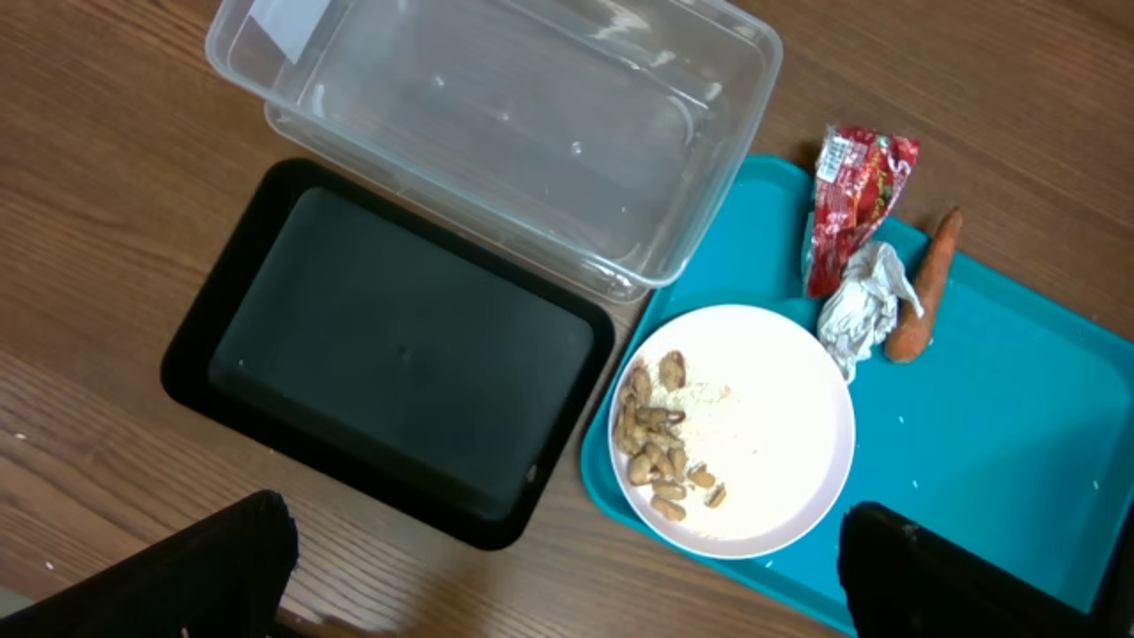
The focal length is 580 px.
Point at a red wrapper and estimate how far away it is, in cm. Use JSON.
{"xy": [856, 195], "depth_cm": 42.5}
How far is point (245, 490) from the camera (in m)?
0.416
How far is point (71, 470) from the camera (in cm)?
40.9
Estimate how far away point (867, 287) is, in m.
0.418
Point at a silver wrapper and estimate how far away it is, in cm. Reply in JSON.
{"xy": [865, 305], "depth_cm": 42.1}
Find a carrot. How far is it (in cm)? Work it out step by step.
Position in the image: (924, 282)
Opposite edges: (900, 360), (962, 213)
Apparent size = √((962 − 900)² + (360 − 213)²) = 160 px
Actual size ≈ 12.2 cm
Distance = focal length × actual size ÷ apparent size = 580 × 12.2 ÷ 160 = 44.2 cm
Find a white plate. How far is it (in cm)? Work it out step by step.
Position in the image: (762, 383)
Opposite edges: (731, 305), (731, 559)
Apparent size = 559 − 305 = 254 px
Actual size ≈ 18.9 cm
Distance = focal length × actual size ÷ apparent size = 580 × 18.9 ÷ 254 = 43.2 cm
